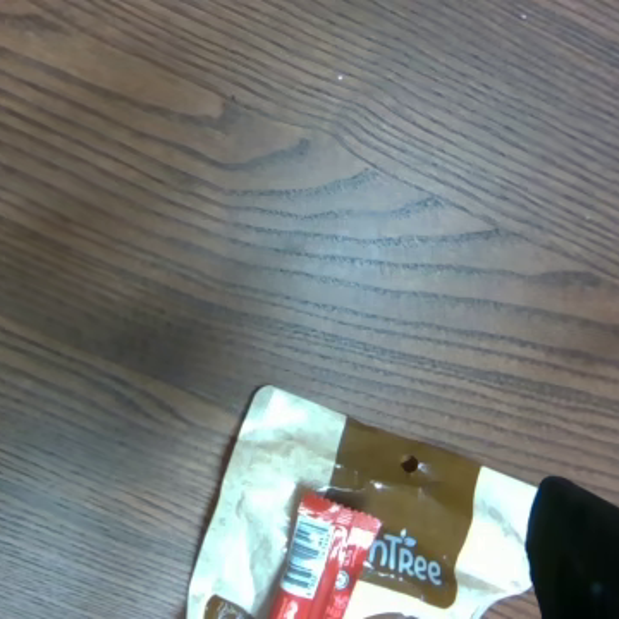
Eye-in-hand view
(1) How much should the hand move up or down, in its own frame, to line up with the brown snack pouch located at (444, 564)? I need it in inches. No need to be exact. Answer in a sentence.
Solution: Jog 5 inches down.
(2) gripper has to go right for the brown snack pouch located at (444, 564)? Yes or no?
Solution: Yes.
(3) Along the gripper's forward direction, how far do the fingertips have left to the brown snack pouch located at (444, 564)? I need it in inches. No need to be exact. Tell me briefly.
Solution: 4 inches ahead.
